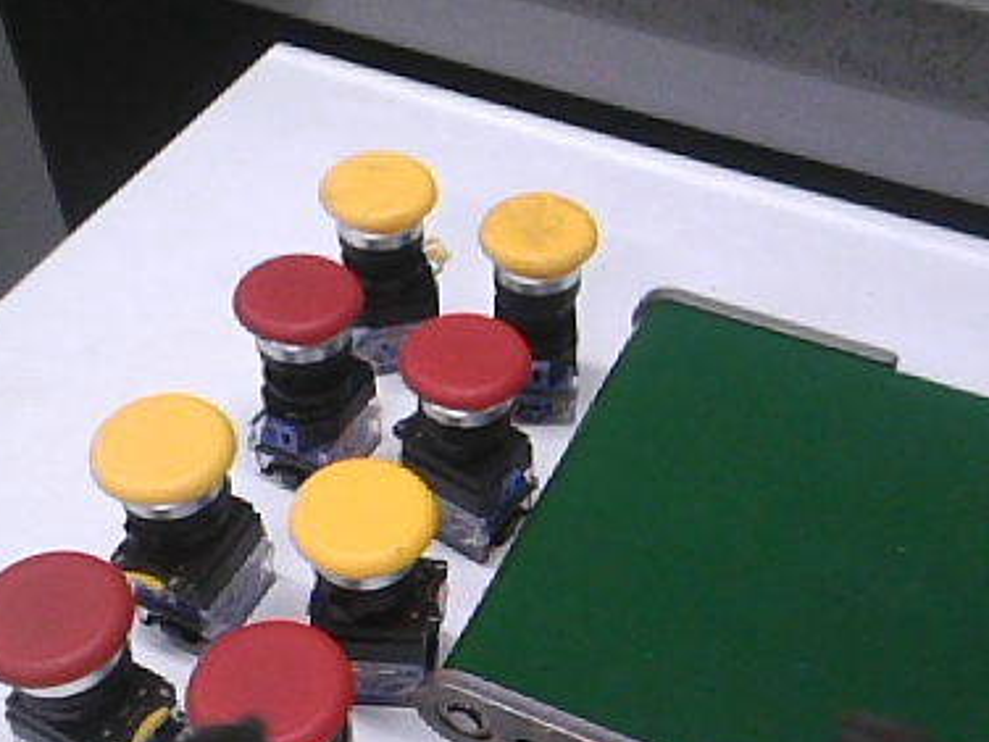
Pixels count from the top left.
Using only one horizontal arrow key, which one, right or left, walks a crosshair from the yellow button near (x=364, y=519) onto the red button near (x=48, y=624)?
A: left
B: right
A: left
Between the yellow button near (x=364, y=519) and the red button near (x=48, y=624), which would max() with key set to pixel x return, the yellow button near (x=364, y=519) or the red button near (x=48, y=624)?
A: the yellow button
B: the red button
A: the yellow button
